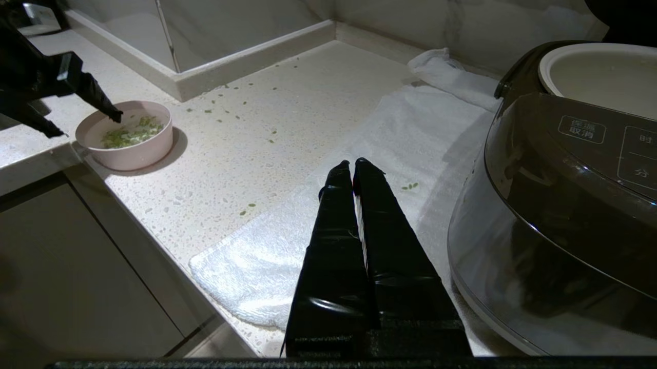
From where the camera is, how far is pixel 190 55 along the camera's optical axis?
0.567m

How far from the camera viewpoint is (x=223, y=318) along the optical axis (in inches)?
12.37

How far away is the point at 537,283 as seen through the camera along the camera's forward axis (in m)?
0.213

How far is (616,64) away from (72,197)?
2.540ft

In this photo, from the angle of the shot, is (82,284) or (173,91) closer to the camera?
(173,91)

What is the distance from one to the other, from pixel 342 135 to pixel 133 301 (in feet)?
2.084

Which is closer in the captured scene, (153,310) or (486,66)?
(486,66)

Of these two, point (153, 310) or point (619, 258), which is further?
point (153, 310)

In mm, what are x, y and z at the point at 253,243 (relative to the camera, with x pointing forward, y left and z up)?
(367, 84, -61)

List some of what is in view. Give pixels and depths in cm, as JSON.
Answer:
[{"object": "pale pot", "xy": [601, 77], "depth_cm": 36.0}]

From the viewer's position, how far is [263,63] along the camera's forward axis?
2.217 ft

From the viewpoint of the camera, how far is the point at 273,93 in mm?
612

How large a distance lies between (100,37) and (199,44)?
0.980 ft

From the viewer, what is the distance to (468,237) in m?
0.264

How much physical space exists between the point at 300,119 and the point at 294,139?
5.9cm

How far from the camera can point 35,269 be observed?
1.850ft

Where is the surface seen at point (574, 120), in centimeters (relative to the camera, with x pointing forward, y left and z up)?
(20.7, -15.3, 4.2)

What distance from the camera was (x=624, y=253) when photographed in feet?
0.546
